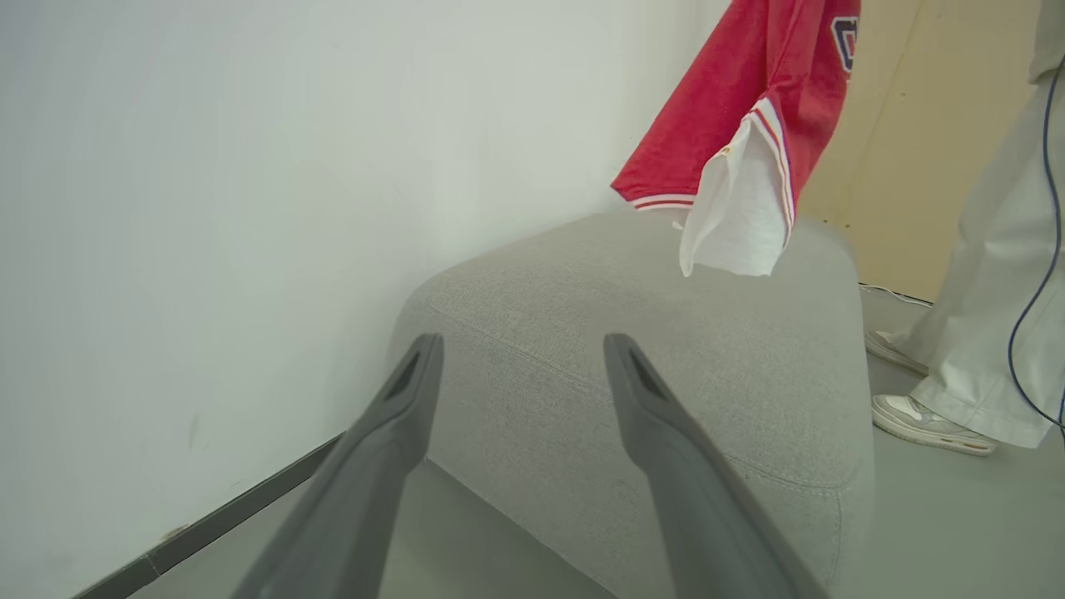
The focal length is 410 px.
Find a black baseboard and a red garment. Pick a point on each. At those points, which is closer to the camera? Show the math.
Black baseboard: pixel (197, 535), depth ≈ 49.6 cm
Red garment: pixel (767, 73), depth ≈ 31.3 cm
Comparison: 31.3 < 49.6
Closer to the camera: red garment
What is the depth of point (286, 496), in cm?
58.4
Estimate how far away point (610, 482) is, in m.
0.370
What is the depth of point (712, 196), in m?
0.310
